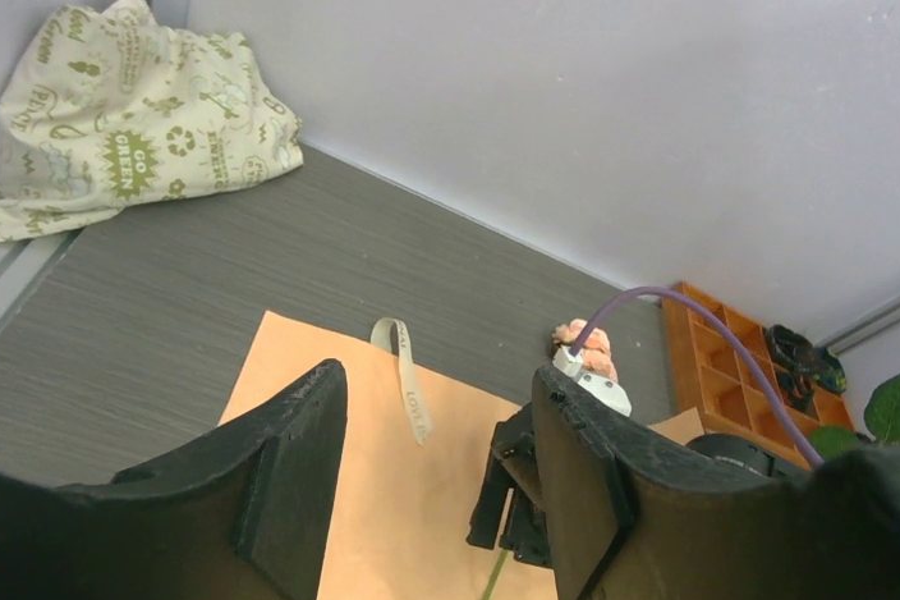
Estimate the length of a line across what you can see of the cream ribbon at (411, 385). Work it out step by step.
Real span ≈ 13.9 cm
Edge pixels: (380, 318), (432, 430)
Span in pixels = √((432 - 380)² + (430 - 318)²) = 123 px
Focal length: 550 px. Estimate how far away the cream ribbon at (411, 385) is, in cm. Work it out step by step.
Depth = focal length × real span / span in pixels = 550 × 13.9 / 123 = 62.2 cm
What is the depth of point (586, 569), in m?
0.090
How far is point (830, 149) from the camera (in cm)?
71.9
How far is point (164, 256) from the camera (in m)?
0.551
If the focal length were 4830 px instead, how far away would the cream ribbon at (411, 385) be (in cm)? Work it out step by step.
Depth = focal length × real span / span in pixels = 4830 × 13.9 / 123 = 545.8 cm
